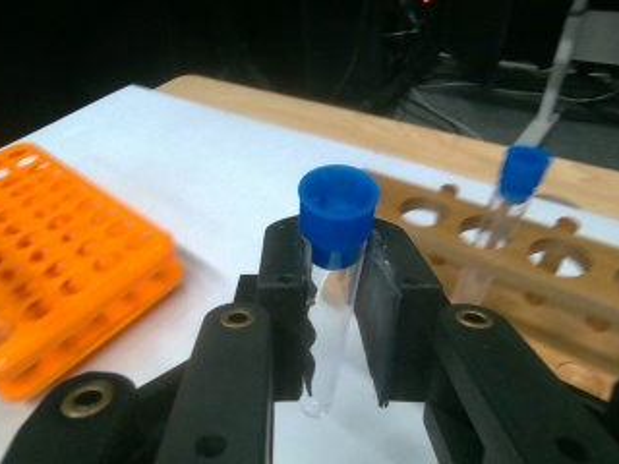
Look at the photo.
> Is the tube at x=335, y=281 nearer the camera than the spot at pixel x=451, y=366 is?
no
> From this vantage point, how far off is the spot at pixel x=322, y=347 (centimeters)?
Seen from the camera, the spot at pixel x=322, y=347 lies at a depth of 10.1 cm.
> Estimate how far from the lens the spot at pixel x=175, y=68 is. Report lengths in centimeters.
In this image, the depth of the spot at pixel x=175, y=68 is roughly 144.8 cm.
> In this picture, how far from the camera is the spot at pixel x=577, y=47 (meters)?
In this image, the depth of the spot at pixel x=577, y=47 is roughly 1.400 m.
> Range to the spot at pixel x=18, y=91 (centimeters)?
In this image, the depth of the spot at pixel x=18, y=91 is roughly 100.0 cm.
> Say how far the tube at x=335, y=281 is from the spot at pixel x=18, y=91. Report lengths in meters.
The distance from the tube at x=335, y=281 to the spot at pixel x=18, y=91 is 1.222 m.
